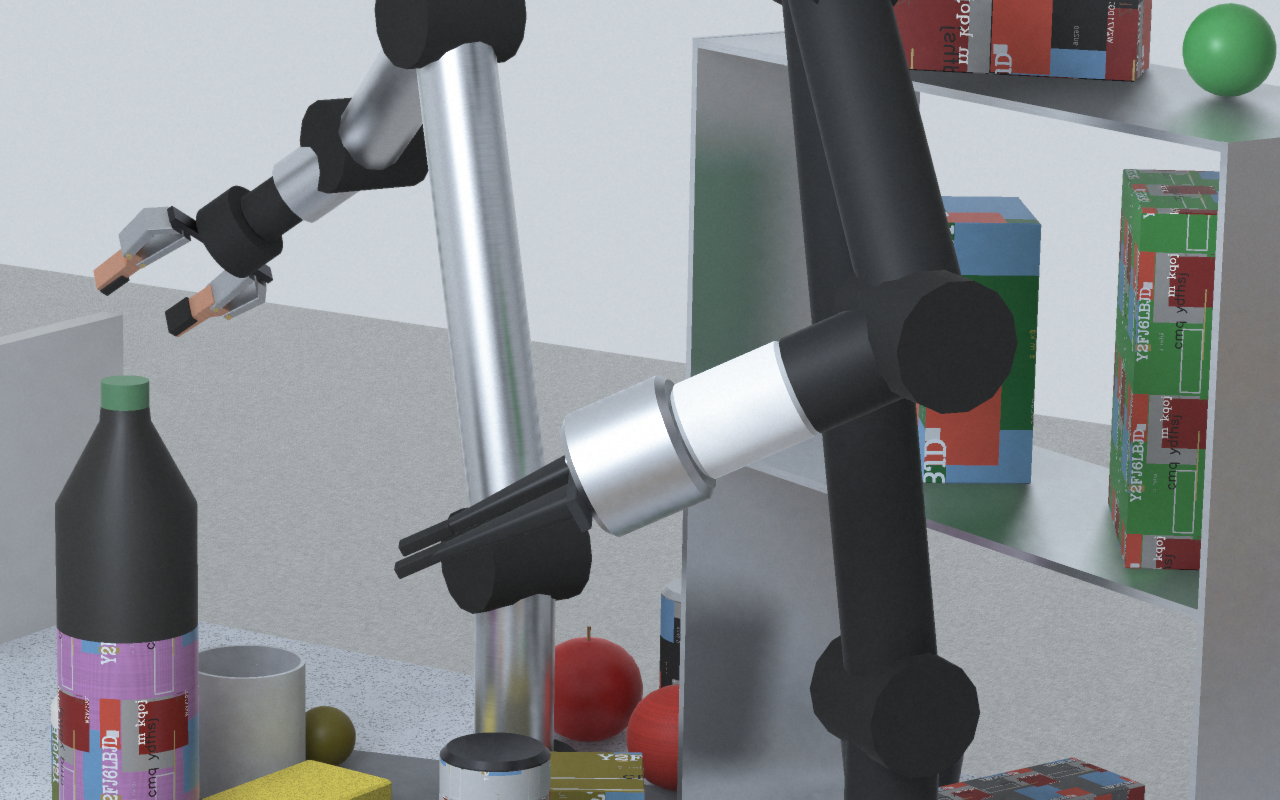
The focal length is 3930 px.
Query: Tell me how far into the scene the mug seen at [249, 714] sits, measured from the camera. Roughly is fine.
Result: The image puts the mug seen at [249, 714] at a depth of 259 cm.
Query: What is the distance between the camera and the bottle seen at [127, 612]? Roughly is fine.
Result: The estimated depth of the bottle seen at [127, 612] from the camera is 241 cm.
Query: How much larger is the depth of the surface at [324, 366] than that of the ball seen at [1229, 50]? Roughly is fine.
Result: Behind the ball seen at [1229, 50], at a greater camera distance, sits the surface at [324, 366], by 544 cm.
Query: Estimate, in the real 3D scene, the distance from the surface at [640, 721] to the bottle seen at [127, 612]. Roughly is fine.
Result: A string stretched from the surface at [640, 721] to the bottle seen at [127, 612] would measure 39 cm.
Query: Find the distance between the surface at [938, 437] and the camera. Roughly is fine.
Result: Measured from the camera, the surface at [938, 437] is 240 cm away.
